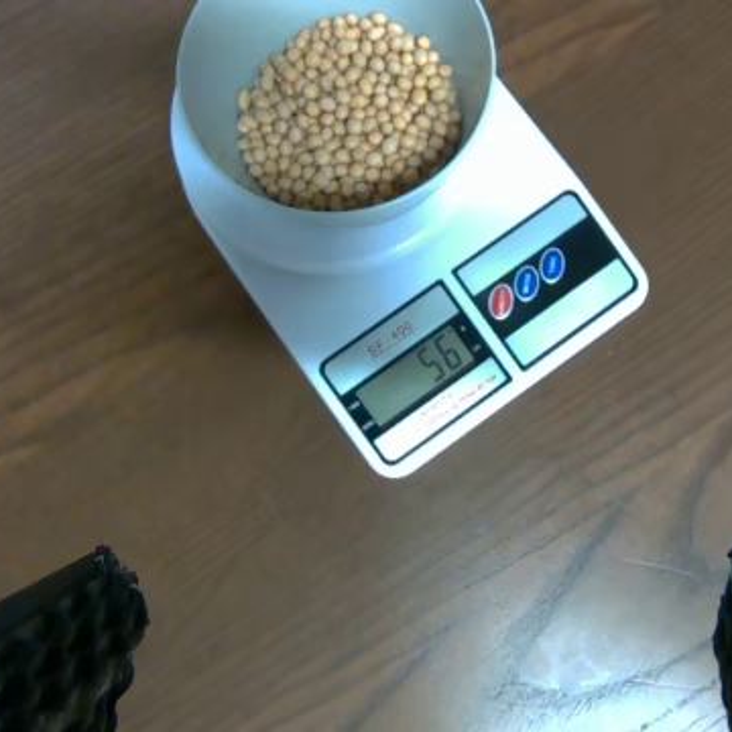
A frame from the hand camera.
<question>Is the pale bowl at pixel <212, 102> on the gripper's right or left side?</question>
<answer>left</answer>
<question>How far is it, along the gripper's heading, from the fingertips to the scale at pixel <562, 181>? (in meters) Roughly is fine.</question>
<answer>approximately 0.24 meters</answer>
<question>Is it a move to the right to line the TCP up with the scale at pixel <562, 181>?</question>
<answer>yes</answer>
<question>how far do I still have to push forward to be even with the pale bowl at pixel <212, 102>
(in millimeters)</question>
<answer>approximately 211 millimeters</answer>
